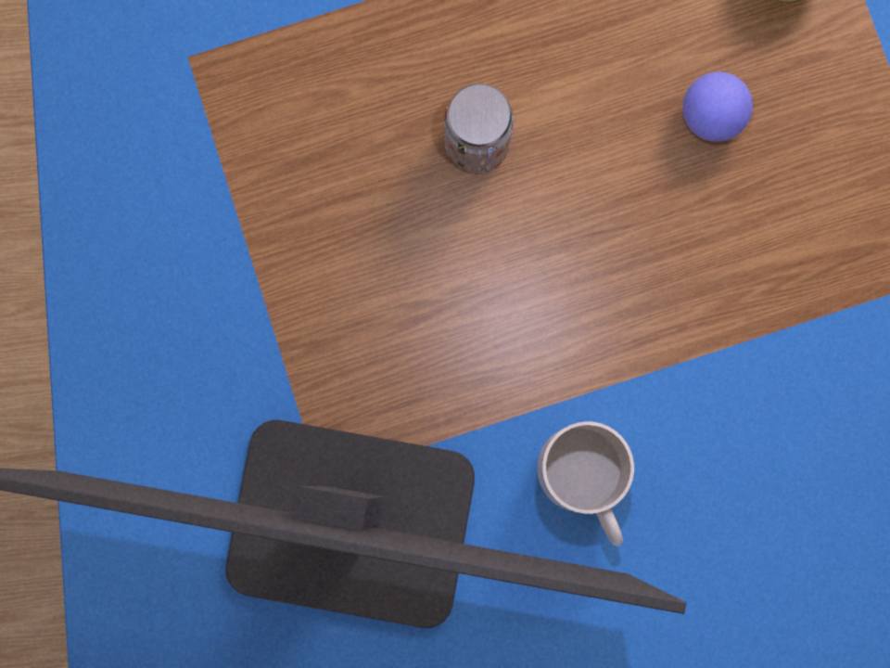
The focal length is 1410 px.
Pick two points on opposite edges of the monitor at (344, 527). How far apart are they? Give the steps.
Real span ~ 16.9 cm
Endpoints: (329, 611), (361, 434)
Apparent span = sqrt((361 - 329)**2 + (611 - 434)**2) = 180 px
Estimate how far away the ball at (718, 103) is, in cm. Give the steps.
Real span ~ 6.5 cm
Endpoints: (702, 138), (733, 75)
Apparent span = sqrt((733 - 702)**2 + (138 - 75)**2) = 70 px
Depth = focal length * real span / apparent span = 1410 * 6.5 / 70 = 130.9 cm
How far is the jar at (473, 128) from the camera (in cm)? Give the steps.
Real span ~ 6.2 cm
Endpoints: (444, 128), (512, 128)
Apparent span = 512 - 444 = 68 px
Depth = focal length * real span / apparent span = 1410 * 6.2 / 68 = 128.6 cm
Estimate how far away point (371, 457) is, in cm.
135.8
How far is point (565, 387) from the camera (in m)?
1.374
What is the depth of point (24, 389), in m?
2.070
